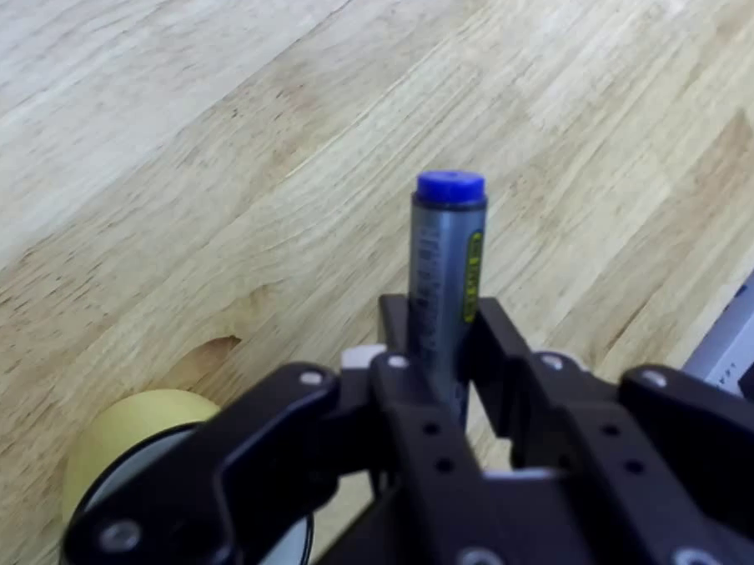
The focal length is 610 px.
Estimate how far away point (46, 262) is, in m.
0.281
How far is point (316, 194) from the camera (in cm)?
33.9
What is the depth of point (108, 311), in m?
0.294
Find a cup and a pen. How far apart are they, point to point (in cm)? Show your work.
Cup: pixel (129, 427), depth ~ 24.7 cm
Pen: pixel (446, 257), depth ~ 15.1 cm
Offset in the image plane ~ 12.9 cm
Depth offset = 24.7 - 15.1 = 9.6 cm
Distance = sqrt(offset in the image plane**2 + depth offset**2) = sqrt(12.9**2 + 9.6**2) = 16.1 cm
